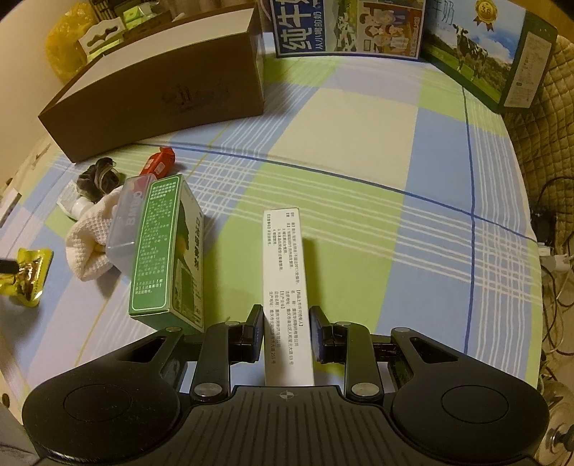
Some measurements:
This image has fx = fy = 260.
From where the camera stands, is the point at <275, 353> or the point at <291, 132> closer?
It's the point at <275, 353>.
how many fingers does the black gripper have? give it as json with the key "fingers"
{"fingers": 2}
Tell me which of the point at <104, 173> and the point at <414, 90> is more distant from the lens.
The point at <414, 90> lies farther out.
From the camera, how far is the white box at <286, 287>?
I'd estimate 13.6 centimetres.
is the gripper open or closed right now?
it's closed on a tall grey object.
Give me the direct distance from the point at <370, 70> to the white box at <286, 287>.
Best guess: 40.3 centimetres.
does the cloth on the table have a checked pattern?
yes, it does
